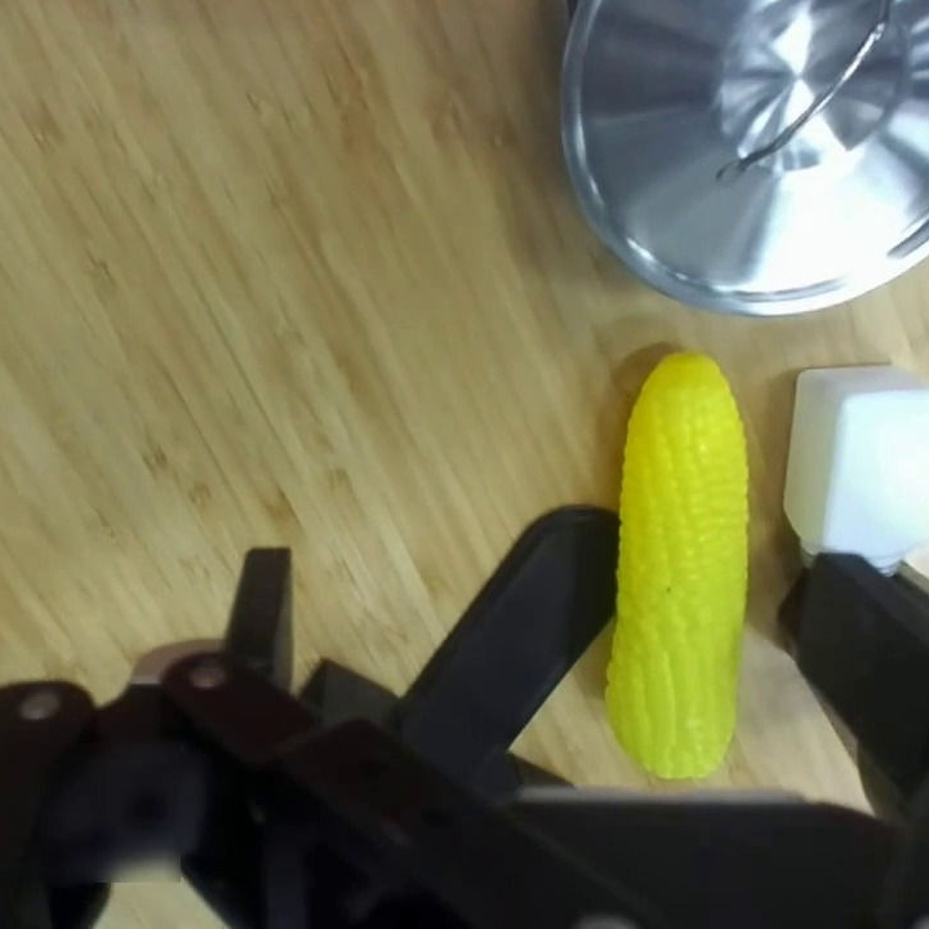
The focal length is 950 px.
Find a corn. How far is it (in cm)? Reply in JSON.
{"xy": [680, 604], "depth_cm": 32.1}
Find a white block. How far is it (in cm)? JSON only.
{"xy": [870, 414], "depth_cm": 29.9}
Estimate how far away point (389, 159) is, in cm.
30.2
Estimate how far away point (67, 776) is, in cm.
9.7
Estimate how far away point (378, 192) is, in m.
0.306
